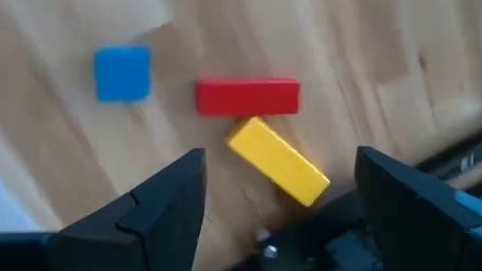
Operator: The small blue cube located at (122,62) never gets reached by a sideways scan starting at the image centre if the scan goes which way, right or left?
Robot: right
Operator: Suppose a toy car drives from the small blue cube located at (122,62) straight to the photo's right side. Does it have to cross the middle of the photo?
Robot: yes
